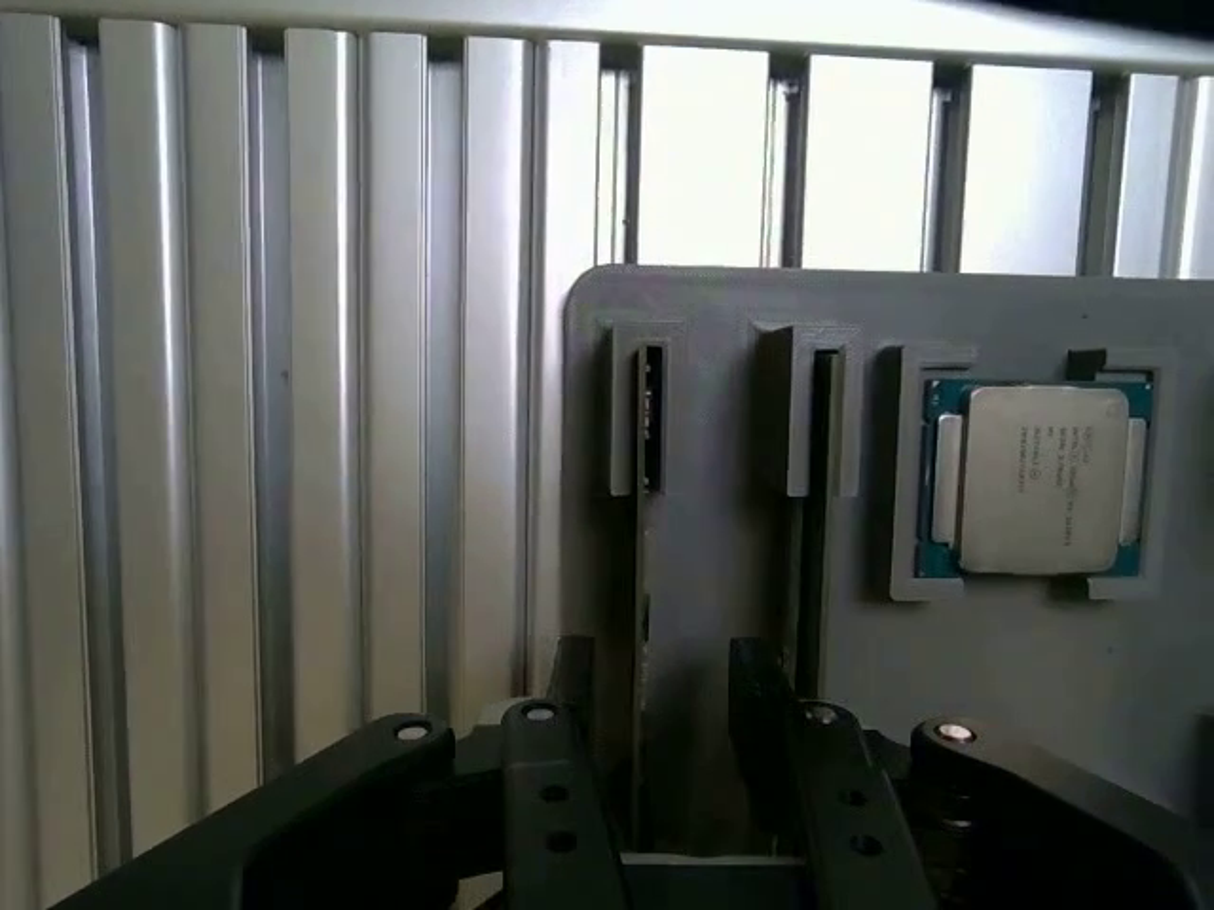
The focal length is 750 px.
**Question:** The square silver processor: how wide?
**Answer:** Around 3.7 cm, I'd say.

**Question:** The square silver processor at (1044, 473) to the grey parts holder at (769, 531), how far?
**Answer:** About 6.1 cm, straight-line.

